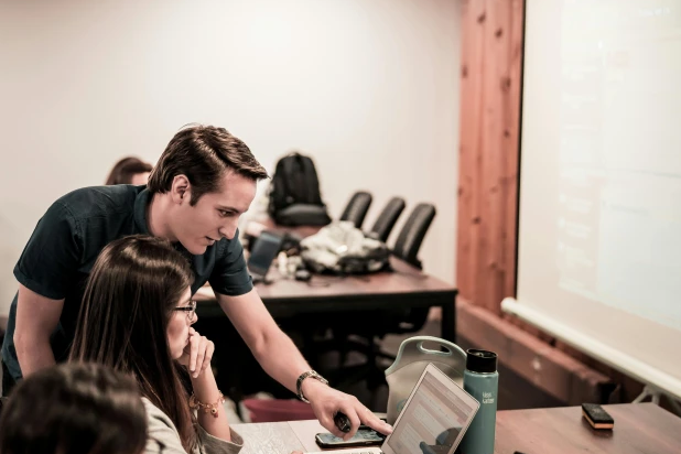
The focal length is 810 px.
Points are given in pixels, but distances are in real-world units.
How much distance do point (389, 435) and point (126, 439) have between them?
2.74 ft

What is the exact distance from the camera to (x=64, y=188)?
228 inches

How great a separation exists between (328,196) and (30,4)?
8.29 feet

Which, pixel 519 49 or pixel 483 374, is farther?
pixel 519 49

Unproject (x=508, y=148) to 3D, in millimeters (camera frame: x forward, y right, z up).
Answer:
(5169, 1063, 499)

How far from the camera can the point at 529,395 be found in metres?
4.50

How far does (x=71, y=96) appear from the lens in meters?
5.68

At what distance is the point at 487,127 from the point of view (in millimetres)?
5445

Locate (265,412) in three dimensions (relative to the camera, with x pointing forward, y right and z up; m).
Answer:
(2.76, -0.26, -0.63)

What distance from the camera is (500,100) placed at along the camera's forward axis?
523 cm

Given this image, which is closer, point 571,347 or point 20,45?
point 571,347

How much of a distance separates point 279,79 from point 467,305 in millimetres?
2148

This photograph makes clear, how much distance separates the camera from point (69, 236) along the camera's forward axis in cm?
185

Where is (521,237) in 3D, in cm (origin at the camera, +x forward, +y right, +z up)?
(430, 95, -5)

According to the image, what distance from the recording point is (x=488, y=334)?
527cm

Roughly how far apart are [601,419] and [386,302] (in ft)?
5.91

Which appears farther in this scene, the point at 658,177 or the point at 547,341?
the point at 547,341

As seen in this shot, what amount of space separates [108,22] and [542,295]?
3.55m

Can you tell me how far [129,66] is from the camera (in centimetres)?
574

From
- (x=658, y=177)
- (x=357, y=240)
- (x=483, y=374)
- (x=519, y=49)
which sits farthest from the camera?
(x=519, y=49)

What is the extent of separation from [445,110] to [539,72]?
2.21m

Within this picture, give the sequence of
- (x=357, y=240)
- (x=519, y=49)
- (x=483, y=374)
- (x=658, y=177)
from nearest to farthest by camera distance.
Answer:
(x=483, y=374)
(x=658, y=177)
(x=357, y=240)
(x=519, y=49)

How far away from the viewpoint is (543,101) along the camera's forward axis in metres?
4.04
